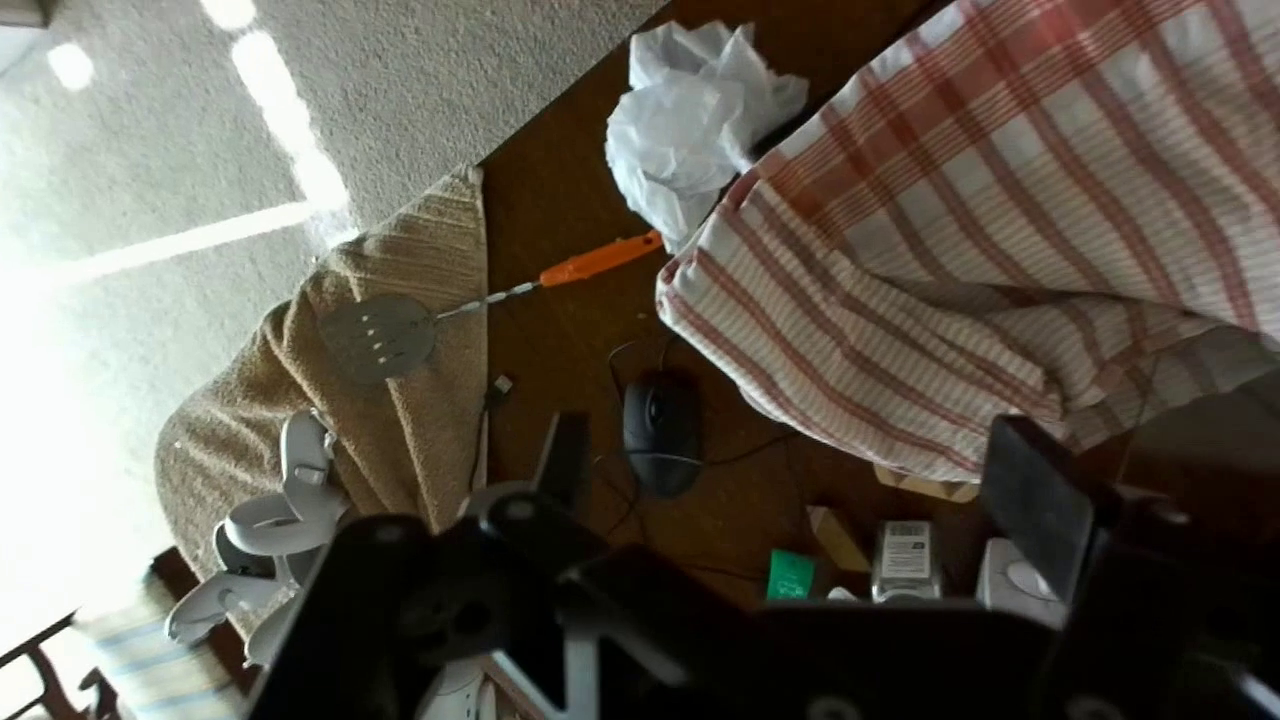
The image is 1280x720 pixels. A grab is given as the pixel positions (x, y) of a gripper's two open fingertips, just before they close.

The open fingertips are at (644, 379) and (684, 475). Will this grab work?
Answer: No

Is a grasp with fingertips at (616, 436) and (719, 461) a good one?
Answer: Yes

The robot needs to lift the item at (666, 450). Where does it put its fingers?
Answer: [[617, 438], [718, 442]]

